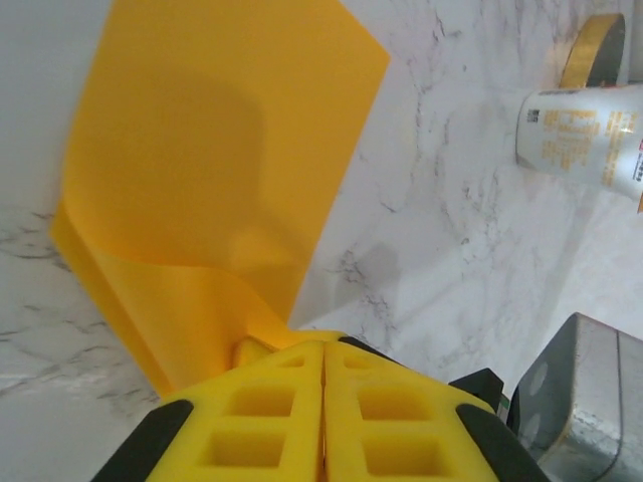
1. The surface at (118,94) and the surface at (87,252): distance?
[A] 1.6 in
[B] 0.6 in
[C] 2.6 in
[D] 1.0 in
[A] 1.6 in
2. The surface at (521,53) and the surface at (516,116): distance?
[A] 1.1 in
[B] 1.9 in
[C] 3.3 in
[B] 1.9 in
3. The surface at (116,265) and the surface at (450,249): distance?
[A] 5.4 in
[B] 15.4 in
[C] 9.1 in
[C] 9.1 in
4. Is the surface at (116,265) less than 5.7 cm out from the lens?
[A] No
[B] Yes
[A] No
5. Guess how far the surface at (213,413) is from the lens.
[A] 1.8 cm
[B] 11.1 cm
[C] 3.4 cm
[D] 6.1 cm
[D] 6.1 cm
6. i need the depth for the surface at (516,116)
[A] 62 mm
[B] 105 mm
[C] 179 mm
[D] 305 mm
[D] 305 mm
